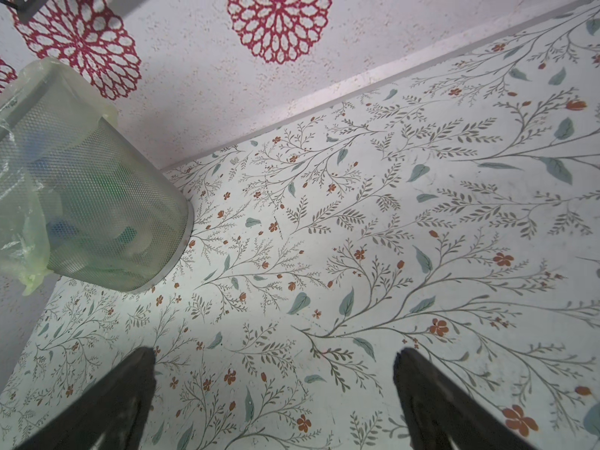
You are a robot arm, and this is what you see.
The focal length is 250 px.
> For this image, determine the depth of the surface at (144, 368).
Maybe 8.4 cm.
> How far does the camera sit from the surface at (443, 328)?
About 26.5 cm.
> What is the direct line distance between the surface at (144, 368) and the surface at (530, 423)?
My estimate is 28.5 cm.
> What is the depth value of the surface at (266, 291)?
It's 35.5 cm away.
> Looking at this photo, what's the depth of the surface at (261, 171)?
Close to 48.5 cm.
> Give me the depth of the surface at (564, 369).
I'd say 22.5 cm.
